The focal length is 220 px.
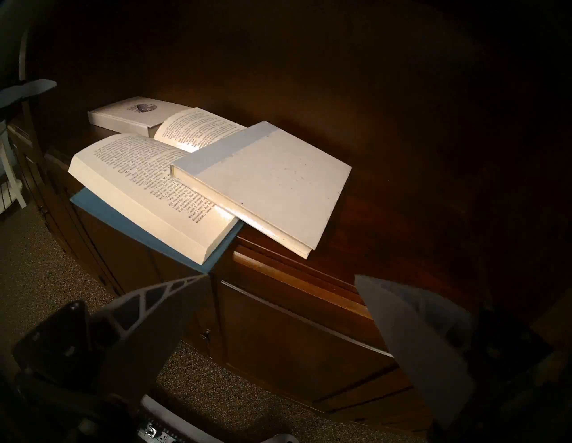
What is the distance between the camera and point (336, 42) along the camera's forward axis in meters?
0.321

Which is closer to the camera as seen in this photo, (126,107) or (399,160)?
(399,160)

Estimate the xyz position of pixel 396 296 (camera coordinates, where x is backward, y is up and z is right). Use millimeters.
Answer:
(-80, -30, 44)

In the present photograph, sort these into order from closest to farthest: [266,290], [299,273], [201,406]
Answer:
1. [299,273]
2. [266,290]
3. [201,406]

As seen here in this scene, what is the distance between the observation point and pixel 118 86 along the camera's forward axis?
0.487 meters

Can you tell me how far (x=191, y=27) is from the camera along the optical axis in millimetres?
385

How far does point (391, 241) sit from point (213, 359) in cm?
69.5

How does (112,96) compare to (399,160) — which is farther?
(112,96)

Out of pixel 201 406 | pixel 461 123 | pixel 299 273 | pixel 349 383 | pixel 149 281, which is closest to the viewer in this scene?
pixel 299 273

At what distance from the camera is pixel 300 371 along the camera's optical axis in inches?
16.29

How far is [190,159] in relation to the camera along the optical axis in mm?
266

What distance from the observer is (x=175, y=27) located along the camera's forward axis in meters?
0.394

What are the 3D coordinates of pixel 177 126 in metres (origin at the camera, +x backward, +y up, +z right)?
(-0.370, 0.168, -0.187)

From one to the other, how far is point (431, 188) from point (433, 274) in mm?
215

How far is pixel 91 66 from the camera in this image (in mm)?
390

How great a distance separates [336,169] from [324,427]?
2.886 ft

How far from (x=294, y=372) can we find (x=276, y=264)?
0.332 m

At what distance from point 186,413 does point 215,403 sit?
4.20 inches

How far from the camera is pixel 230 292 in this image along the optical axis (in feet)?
1.014

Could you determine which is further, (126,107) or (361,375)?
(126,107)

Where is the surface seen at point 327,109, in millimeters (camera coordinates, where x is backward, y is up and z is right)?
(-394, 206, 85)

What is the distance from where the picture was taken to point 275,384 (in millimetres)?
563

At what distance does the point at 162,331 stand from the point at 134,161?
276mm
